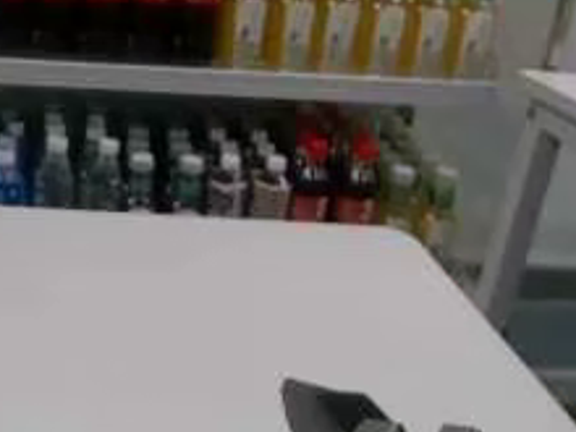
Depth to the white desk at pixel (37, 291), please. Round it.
~51 centimeters

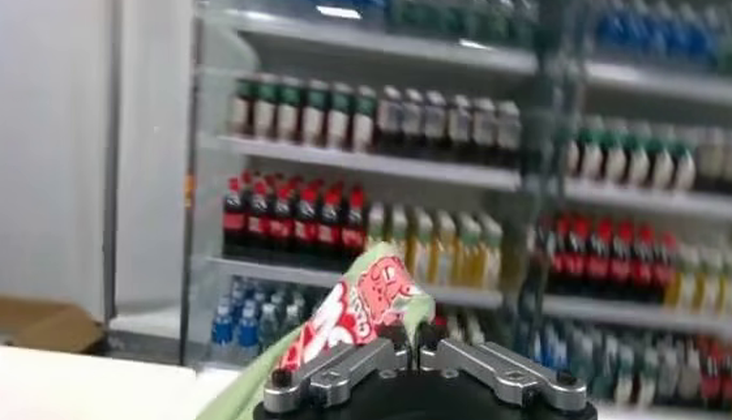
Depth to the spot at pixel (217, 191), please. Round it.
~136 centimeters

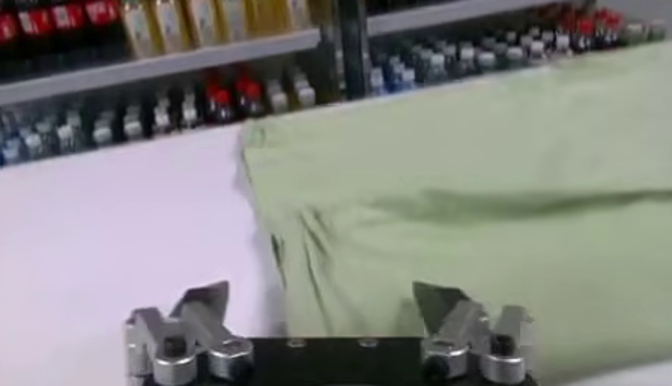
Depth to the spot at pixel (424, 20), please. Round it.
~120 centimeters

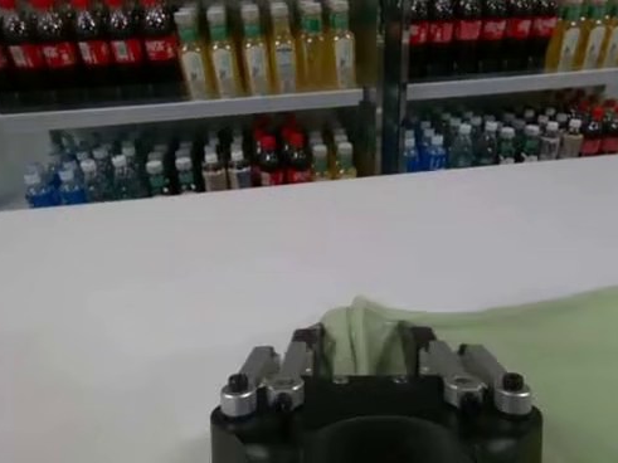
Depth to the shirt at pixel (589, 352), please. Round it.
~22 centimeters

